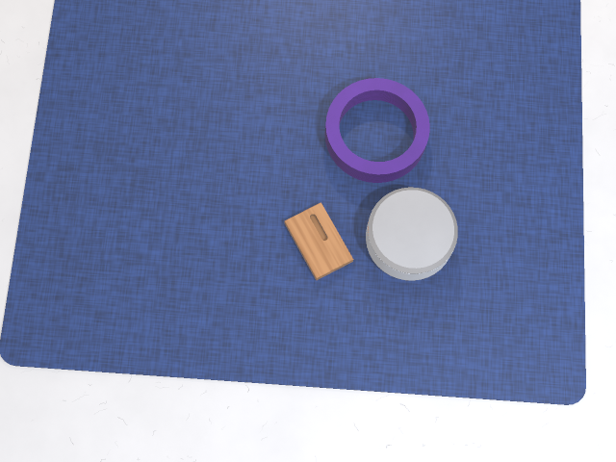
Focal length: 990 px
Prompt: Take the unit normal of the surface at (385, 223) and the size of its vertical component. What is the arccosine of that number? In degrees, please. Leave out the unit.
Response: 0

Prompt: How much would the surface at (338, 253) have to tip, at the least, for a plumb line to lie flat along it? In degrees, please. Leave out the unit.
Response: 90

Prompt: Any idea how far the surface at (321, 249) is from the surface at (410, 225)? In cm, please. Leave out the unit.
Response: 8.8

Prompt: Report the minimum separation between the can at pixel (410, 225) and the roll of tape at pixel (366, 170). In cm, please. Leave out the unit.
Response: 1.9

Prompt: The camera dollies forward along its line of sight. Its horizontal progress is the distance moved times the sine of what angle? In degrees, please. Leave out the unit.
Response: 17

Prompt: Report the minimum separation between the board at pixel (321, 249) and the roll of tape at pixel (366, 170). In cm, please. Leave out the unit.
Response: 4.2

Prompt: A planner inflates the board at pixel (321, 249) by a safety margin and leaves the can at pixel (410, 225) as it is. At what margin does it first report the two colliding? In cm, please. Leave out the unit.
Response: 1.7

